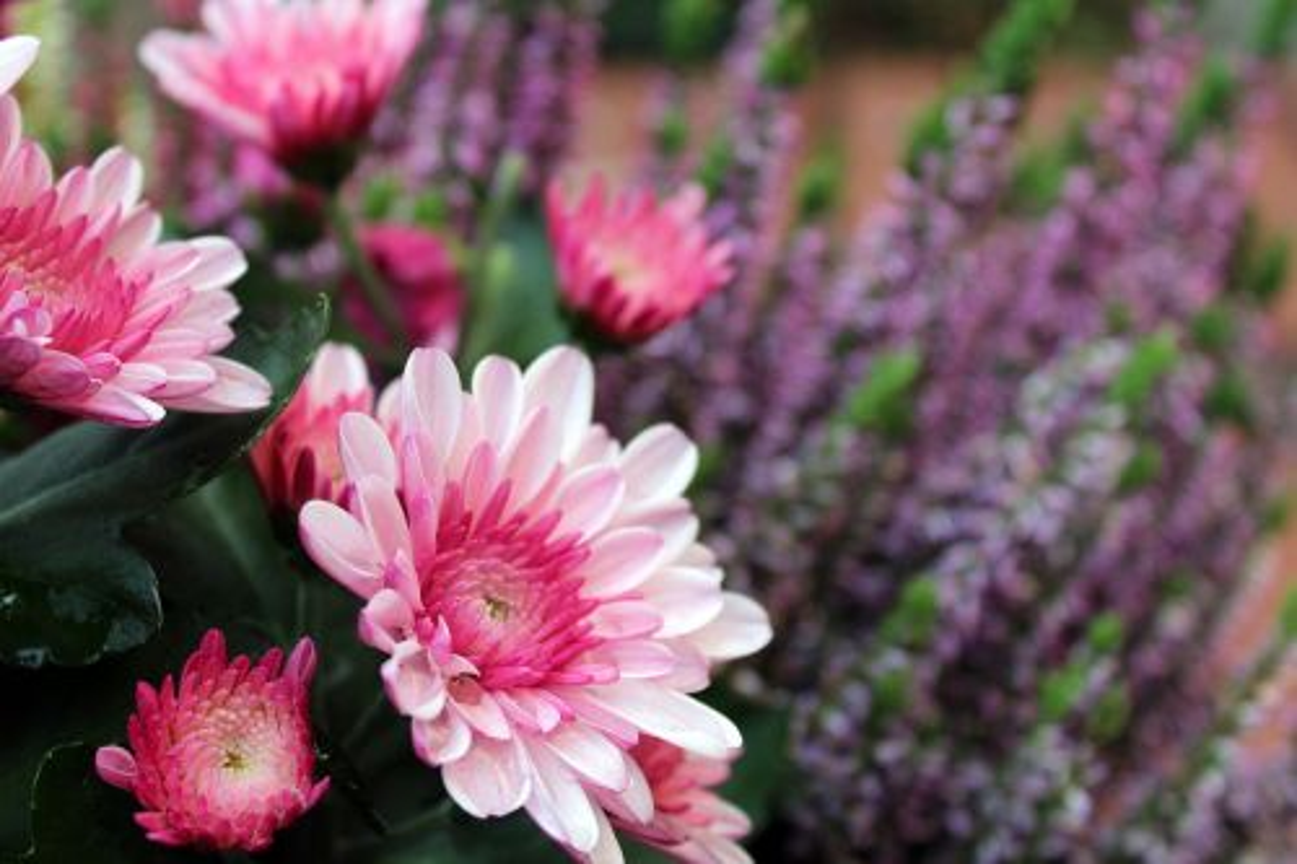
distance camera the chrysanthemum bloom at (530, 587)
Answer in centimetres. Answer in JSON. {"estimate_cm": 30.0}
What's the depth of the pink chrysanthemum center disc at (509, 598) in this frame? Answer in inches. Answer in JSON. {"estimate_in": 11.8}
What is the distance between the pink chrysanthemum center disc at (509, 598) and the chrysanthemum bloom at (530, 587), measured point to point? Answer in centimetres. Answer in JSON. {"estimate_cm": 0.3}
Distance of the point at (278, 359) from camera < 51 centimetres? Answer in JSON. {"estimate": true}
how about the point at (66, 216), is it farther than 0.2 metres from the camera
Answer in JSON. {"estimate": true}
